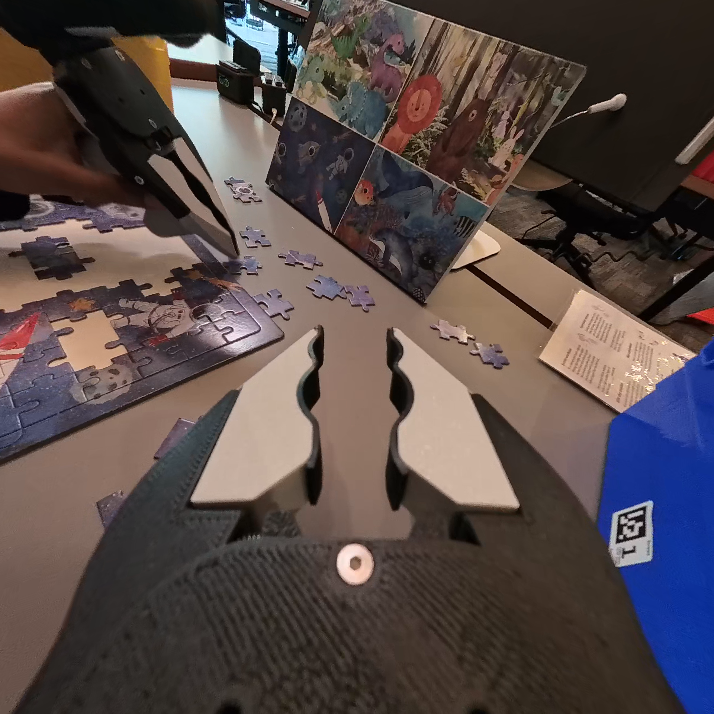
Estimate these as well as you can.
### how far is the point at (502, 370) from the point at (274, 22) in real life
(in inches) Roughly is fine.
roughly 128 inches

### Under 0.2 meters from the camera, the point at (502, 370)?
no

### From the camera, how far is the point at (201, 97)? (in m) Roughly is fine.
roughly 0.62 meters

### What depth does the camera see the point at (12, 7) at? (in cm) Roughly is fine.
roughly 17 centimeters

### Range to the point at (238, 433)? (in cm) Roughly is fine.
roughly 8 centimeters

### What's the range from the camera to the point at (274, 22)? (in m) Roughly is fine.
roughly 2.23 meters

